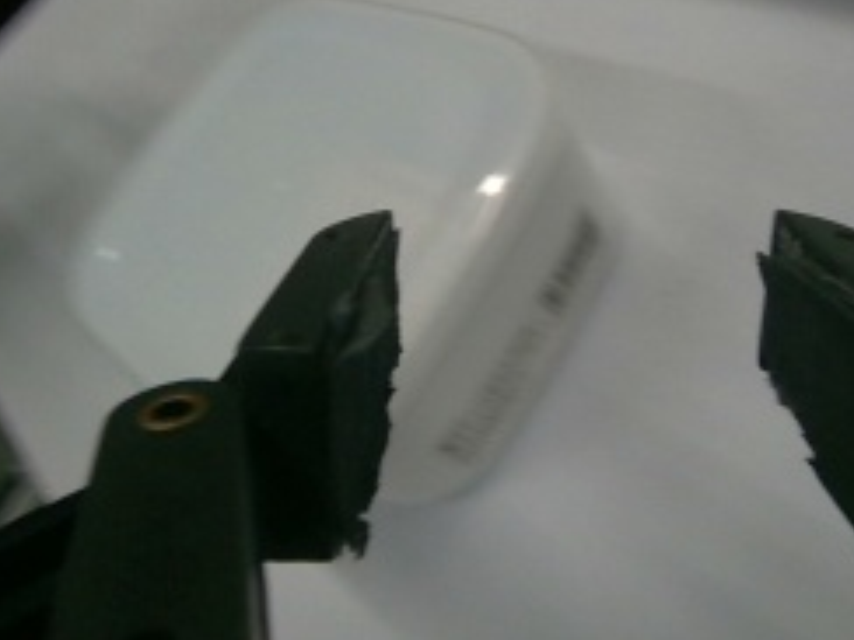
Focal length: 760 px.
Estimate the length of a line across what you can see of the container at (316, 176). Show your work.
Actual size ≈ 13.5 cm
Opposite edges: (162, 125), (576, 337)
Size in the image = √((576 − 162)² + (337 − 125)²) = 465 px
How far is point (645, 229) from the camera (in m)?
0.215
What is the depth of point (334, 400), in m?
0.075
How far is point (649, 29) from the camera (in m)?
0.249
